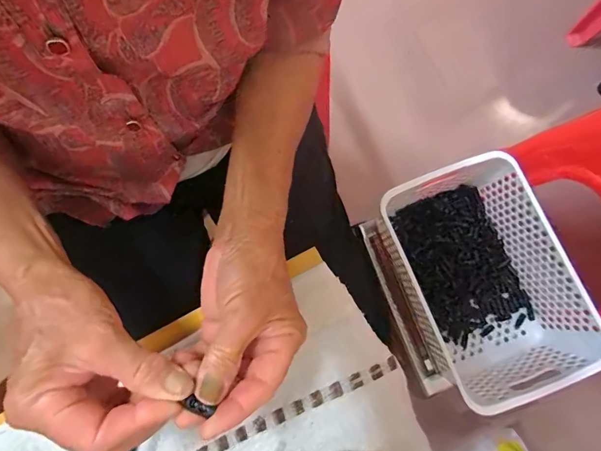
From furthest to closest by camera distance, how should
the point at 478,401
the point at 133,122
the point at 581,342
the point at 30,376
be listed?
the point at 581,342 > the point at 478,401 > the point at 133,122 > the point at 30,376

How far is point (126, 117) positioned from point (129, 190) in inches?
3.95

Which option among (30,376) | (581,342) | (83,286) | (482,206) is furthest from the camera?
(482,206)

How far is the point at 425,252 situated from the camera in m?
0.601

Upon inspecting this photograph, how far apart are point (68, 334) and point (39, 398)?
0.110ft

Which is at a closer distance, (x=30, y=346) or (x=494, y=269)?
(x=30, y=346)

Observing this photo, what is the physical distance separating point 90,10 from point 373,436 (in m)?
0.355

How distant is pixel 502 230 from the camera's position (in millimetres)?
612

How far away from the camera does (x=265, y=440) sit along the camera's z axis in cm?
31.0

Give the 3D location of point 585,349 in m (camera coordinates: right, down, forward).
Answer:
(0.392, 0.171, 0.545)

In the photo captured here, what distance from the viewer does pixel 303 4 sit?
0.294m

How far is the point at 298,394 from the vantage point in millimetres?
317

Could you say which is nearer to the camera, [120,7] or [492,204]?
[120,7]

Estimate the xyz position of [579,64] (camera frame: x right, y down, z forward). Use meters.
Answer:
(0.712, -0.413, 0.992)

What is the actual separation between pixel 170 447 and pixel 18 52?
30.8 cm

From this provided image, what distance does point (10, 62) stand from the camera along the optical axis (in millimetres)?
218

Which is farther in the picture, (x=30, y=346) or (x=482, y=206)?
(x=482, y=206)

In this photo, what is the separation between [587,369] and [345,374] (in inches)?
15.26

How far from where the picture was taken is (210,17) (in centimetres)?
24.1

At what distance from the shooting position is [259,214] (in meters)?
0.277

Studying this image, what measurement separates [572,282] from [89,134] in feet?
1.960

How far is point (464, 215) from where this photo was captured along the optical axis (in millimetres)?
623

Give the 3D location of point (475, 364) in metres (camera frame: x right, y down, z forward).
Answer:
(0.269, 0.214, 0.601)
